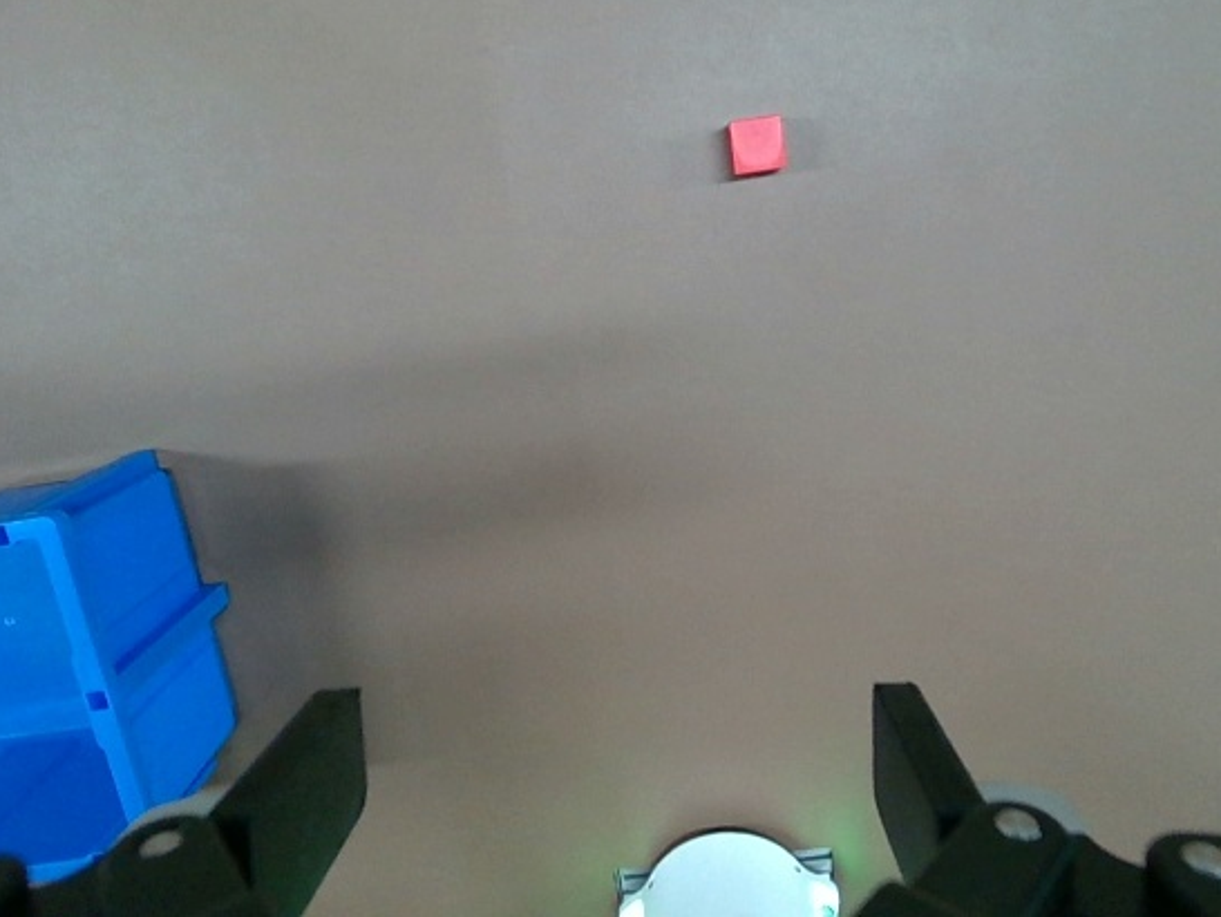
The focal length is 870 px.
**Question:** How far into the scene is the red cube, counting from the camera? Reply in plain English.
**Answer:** About 580mm from the camera.

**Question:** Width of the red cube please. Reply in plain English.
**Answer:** Best guess: 39mm.

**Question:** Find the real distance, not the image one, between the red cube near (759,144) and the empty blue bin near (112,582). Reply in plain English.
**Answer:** I get 520mm.

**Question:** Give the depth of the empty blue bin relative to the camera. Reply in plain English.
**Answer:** I'd say 570mm.

